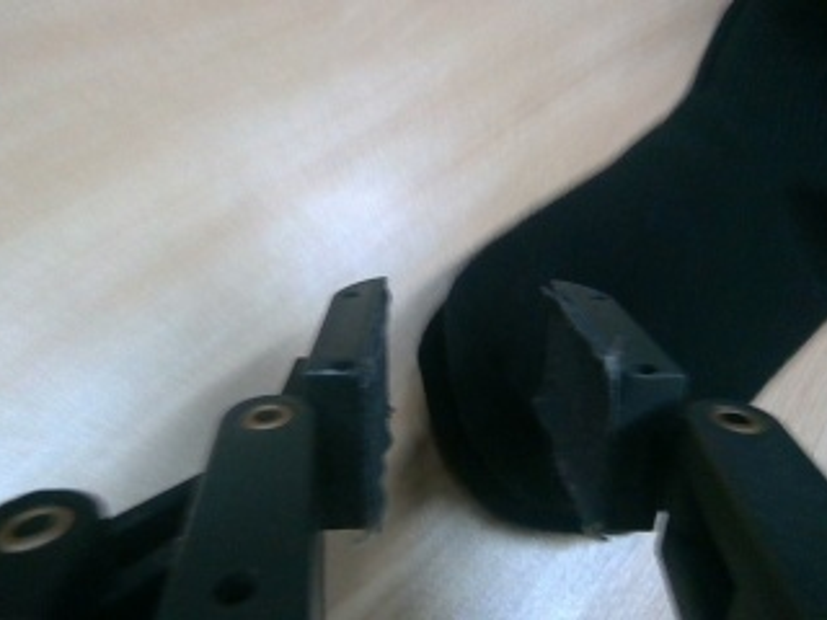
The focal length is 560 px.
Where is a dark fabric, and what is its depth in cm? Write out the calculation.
Position in the image: (745, 223)
Endpoints: (613, 165), (774, 374)
Apparent size = √((774 − 613)² + (374 − 165)²) = 264 px
True size ≈ 8.1 cm
Depth = focal length × true size / apparent size = 560 × 8.1 / 264 = 17.2 cm
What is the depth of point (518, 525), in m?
0.13
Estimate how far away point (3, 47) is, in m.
0.16
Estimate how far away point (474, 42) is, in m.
0.20
